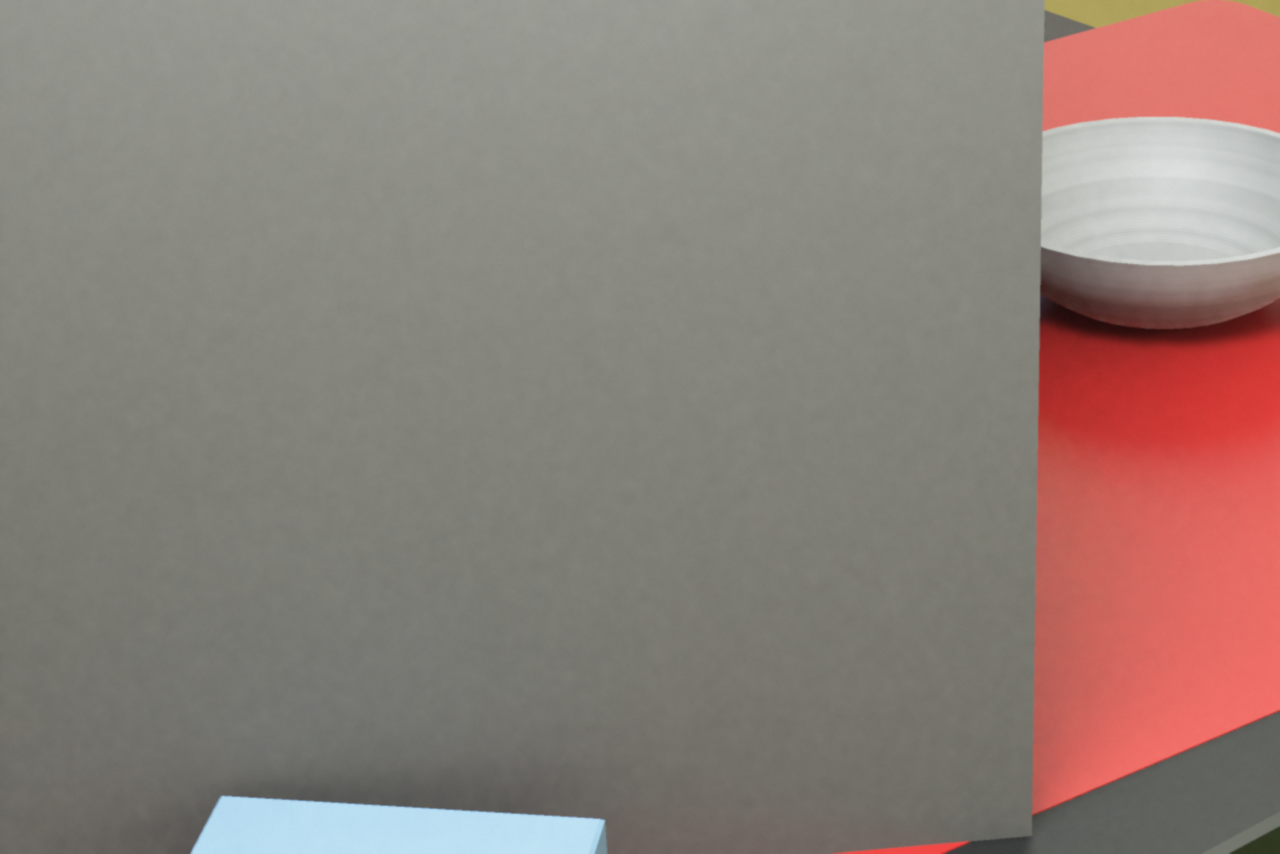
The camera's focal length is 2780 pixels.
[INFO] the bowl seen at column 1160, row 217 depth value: 92.4 centimetres.
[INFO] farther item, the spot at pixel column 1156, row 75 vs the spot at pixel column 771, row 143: The spot at pixel column 1156, row 75.
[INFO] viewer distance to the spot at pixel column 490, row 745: 61.7 centimetres.
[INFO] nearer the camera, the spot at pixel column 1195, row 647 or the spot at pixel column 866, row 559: The spot at pixel column 866, row 559.
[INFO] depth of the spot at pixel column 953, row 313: 57.7 centimetres.
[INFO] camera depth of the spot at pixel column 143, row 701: 60.5 centimetres.
